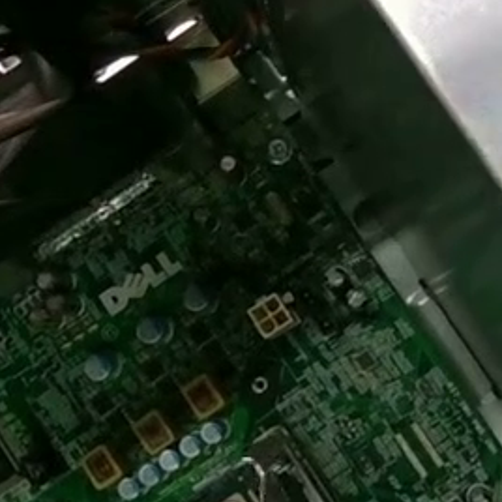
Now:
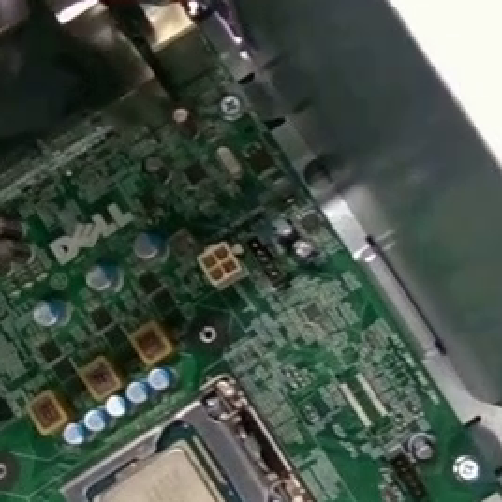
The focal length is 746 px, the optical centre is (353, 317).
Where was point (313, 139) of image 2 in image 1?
[362, 179]
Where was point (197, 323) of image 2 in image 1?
[249, 373]
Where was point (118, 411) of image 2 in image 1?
[172, 465]
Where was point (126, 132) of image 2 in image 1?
[173, 180]
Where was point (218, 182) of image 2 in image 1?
[266, 228]
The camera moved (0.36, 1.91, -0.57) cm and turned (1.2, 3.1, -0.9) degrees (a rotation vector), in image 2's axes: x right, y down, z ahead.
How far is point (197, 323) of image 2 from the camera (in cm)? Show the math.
Same point in image 1: (249, 373)
Lens distortion: small
Corrected for the turn = (249, 373) rotated by (-1.2, -3.1, 0.9) degrees = (206, 387)
Disparity in y = 387 - 323 = 64 px
Pixels from centre = 387 - 317 = 70 px
Depth = (focal length * move down - pixels from centre * move ahead) / disparity = (746 * 1.91 - 70 * (-0.57)) / 64 = (1424.86 - (-39.9)) / 64 = 1464.76 / 64 = 22.9 cm
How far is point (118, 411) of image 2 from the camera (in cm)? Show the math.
Same point in image 1: (172, 465)
Lens distortion: small
Corrected for the turn = (172, 465) rotated by (-1.2, -3.1, 0.9) degrees = (125, 480)
Disparity in y = 480 - 411 = 69 px
Pixels from centre = 480 - 317 = 163 px
Depth = (focal length * move down - pixels from centre * move ahead) / disparity = (746 * 1.91 - 163 * (-0.57)) / 69 = (1424.86 - (-92.91)) / 69 = 1517.77 / 69 = 22.0 cm
